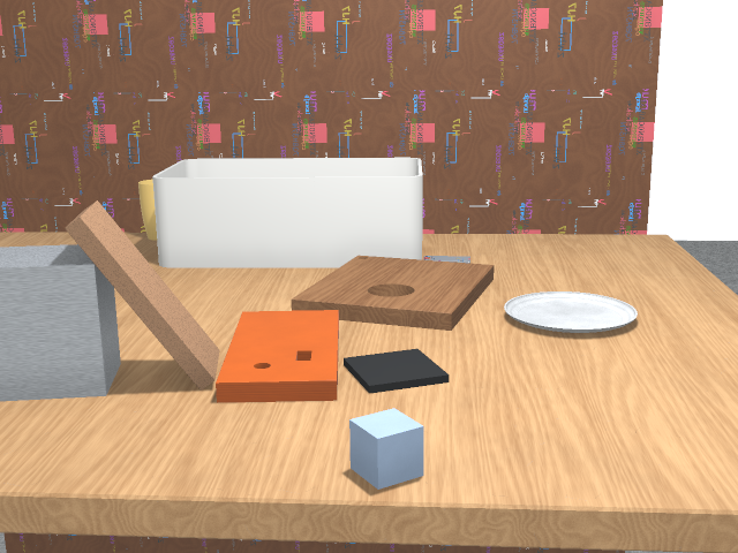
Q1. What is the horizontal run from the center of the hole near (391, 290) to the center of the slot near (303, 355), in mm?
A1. 219

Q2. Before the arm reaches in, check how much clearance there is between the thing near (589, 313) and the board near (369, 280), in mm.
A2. 39

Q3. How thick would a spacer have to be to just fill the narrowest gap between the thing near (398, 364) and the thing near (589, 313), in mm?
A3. 127

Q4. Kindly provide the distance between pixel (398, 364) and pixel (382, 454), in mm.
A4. 211

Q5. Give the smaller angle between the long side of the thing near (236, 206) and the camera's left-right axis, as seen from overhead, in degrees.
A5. 2

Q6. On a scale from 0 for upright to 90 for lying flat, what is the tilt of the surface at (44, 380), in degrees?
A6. 0

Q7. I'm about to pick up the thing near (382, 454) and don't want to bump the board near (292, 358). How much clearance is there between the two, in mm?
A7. 109

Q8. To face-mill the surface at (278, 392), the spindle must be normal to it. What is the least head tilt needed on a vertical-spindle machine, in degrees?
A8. 90

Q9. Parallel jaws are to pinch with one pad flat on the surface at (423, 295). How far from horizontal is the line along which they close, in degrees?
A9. 90

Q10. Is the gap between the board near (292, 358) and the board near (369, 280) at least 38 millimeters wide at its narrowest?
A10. no

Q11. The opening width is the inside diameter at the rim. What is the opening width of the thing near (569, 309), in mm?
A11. 130

